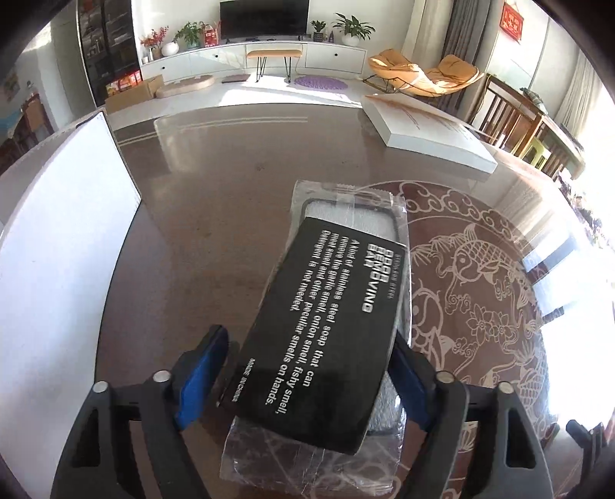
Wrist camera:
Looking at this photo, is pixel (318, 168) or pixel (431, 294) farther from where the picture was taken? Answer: pixel (318, 168)
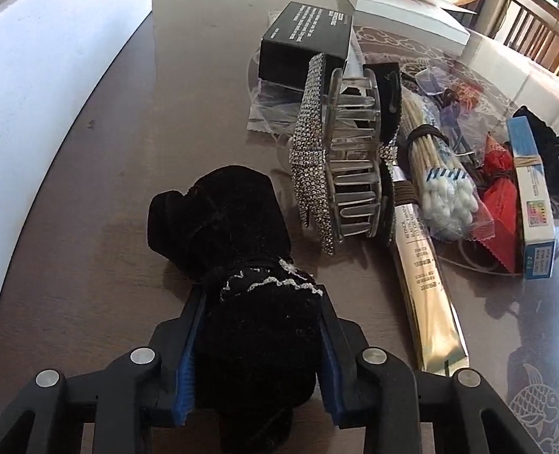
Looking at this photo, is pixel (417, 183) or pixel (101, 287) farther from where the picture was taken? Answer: pixel (417, 183)
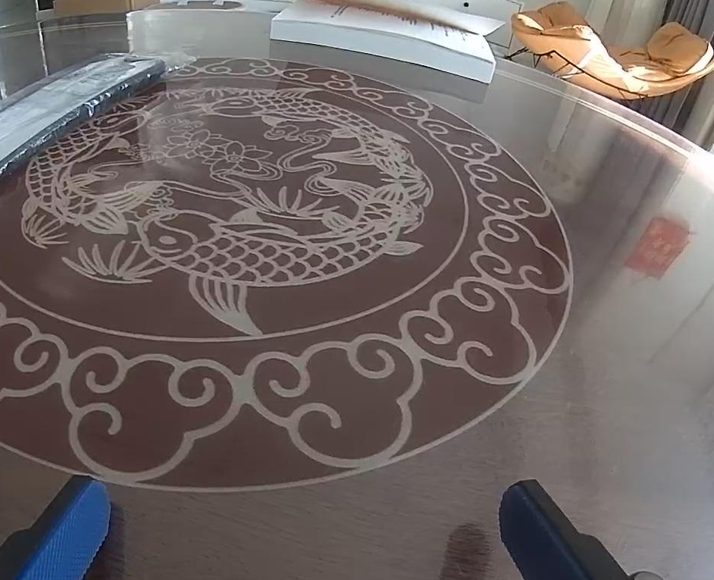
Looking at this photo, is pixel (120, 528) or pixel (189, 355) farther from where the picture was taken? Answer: pixel (189, 355)
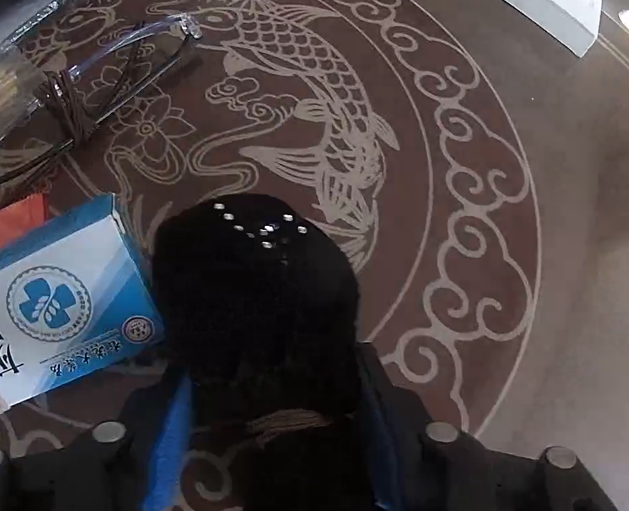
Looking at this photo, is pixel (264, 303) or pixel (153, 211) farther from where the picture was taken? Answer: pixel (153, 211)
